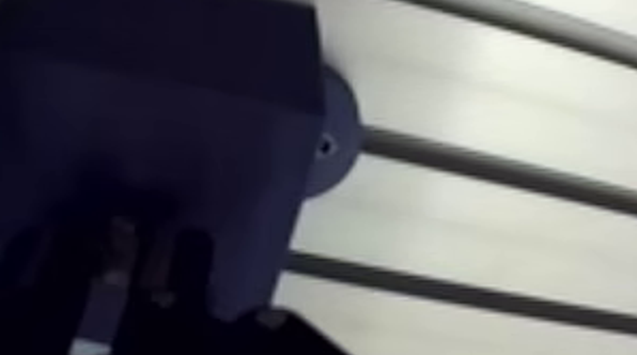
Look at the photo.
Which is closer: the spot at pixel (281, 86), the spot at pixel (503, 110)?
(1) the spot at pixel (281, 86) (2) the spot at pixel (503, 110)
1
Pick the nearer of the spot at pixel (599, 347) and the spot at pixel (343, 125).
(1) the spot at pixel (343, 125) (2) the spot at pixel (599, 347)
1
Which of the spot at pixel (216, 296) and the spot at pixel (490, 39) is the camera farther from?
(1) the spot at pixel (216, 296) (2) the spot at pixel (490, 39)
2
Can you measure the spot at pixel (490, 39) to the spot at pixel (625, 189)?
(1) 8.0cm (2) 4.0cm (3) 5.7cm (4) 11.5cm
1
